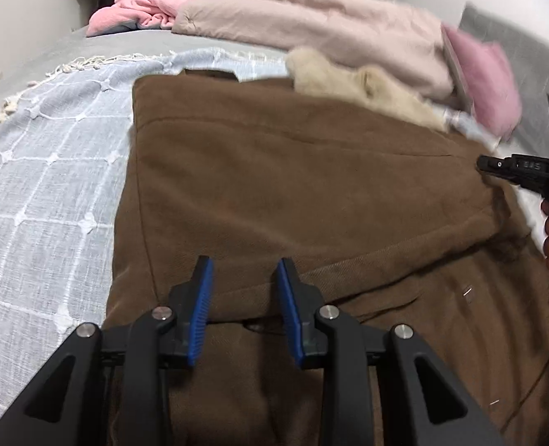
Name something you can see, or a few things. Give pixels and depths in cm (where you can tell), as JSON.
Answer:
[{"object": "pale blue checked bedspread", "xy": [27, 189], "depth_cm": 13.0}, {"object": "large brown garment", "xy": [295, 189], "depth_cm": 15.3}, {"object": "pale pink blanket", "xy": [316, 20], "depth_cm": 47.3}, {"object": "mauve pillow", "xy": [486, 77]}]

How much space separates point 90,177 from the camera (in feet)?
0.515

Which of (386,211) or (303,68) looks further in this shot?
(303,68)

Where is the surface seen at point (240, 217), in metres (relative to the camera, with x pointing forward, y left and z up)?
(0.130, 0.018, 0.003)

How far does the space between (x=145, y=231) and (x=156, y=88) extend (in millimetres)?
119

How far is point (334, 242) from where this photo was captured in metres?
0.139

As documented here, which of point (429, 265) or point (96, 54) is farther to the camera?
point (96, 54)

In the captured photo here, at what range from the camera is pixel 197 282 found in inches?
3.61

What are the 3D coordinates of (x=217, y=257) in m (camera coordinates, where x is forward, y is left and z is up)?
(0.118, 0.026, -0.016)

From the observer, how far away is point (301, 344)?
0.232 ft

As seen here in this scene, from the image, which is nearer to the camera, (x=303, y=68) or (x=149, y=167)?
(x=149, y=167)

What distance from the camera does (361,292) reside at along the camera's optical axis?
13.6cm

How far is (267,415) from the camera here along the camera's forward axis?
0.090 m

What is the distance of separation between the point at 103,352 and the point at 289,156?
0.493 feet

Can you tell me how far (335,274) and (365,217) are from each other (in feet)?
0.159

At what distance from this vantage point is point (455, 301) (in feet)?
0.497

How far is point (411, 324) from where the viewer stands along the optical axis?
0.136 meters

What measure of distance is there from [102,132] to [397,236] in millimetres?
262
